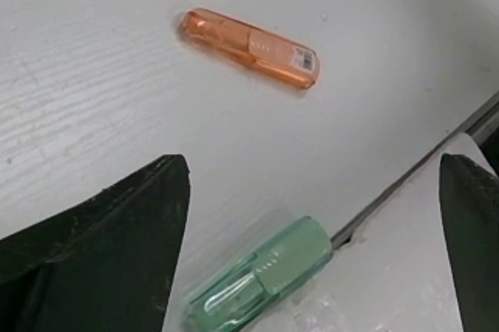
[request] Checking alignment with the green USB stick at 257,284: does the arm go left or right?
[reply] left
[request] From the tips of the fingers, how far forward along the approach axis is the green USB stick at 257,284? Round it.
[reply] approx. 3 cm
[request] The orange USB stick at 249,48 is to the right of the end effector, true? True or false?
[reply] false
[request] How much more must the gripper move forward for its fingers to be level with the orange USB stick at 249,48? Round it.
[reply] approx. 15 cm
